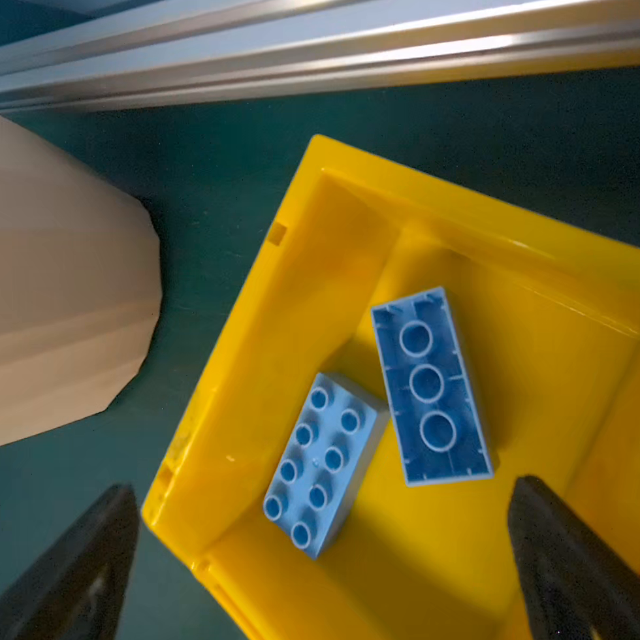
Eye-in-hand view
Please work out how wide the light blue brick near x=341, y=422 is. 3.2 cm.
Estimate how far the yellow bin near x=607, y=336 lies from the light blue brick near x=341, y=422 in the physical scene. 9.9 cm.
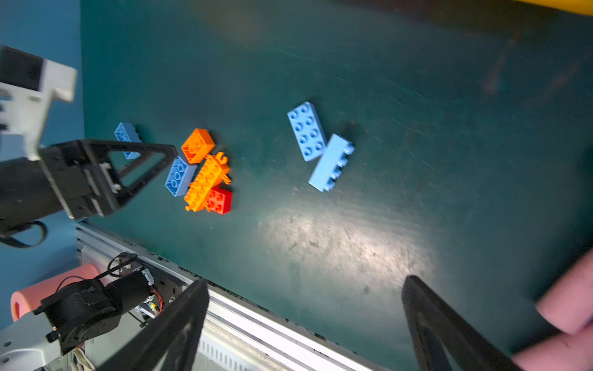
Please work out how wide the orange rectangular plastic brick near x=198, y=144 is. 5.7 cm.
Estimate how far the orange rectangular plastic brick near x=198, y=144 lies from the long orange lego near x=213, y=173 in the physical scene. 5.2 cm.
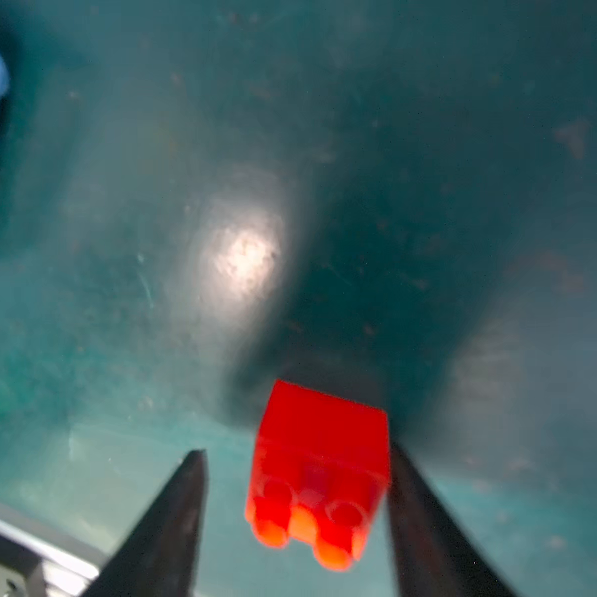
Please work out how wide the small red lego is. 3.1 cm.
